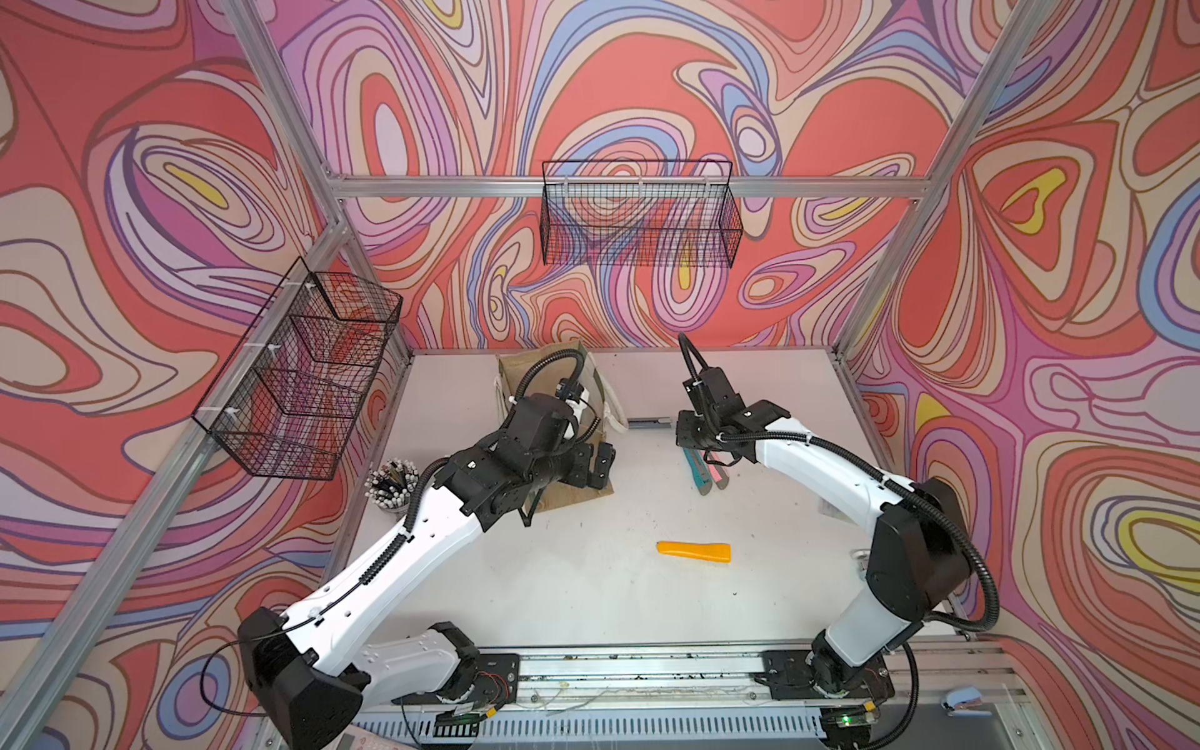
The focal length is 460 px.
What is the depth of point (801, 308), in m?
1.174
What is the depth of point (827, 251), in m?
1.049
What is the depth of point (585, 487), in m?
0.641
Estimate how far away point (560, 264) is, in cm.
107.9
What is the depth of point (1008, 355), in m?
0.752
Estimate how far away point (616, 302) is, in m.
1.154
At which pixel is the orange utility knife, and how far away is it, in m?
(702, 552), 0.881 m
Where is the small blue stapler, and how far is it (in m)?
(969, 699), 0.717 m
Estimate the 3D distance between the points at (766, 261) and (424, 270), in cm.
80.1
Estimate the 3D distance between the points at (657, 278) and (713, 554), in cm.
63.6
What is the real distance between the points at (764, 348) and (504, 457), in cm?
94.1
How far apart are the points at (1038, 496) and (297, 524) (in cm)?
124.0
